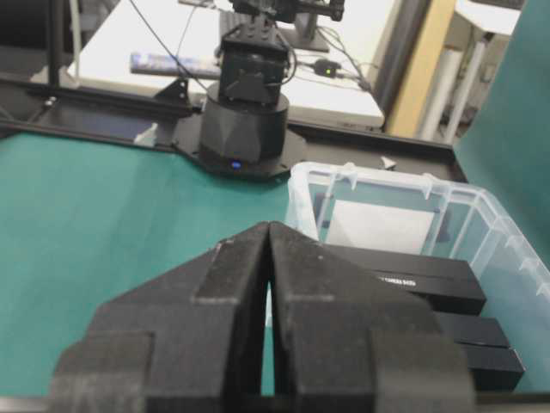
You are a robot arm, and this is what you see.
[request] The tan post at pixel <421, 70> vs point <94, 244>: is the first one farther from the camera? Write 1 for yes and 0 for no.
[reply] 1
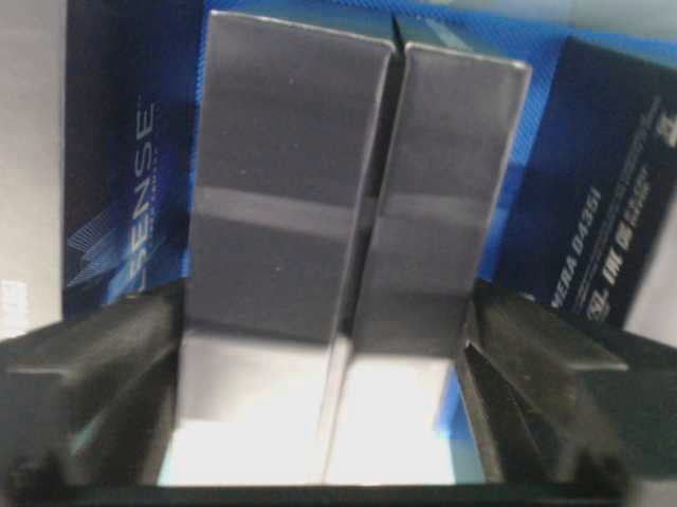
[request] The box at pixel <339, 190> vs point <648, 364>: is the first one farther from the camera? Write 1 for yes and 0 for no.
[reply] 1
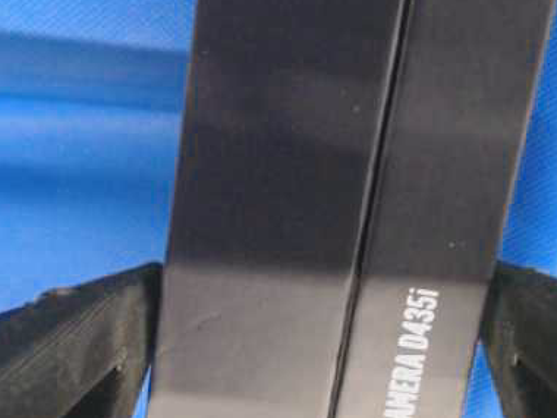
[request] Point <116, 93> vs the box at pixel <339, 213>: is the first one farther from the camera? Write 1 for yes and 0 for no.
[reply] 1
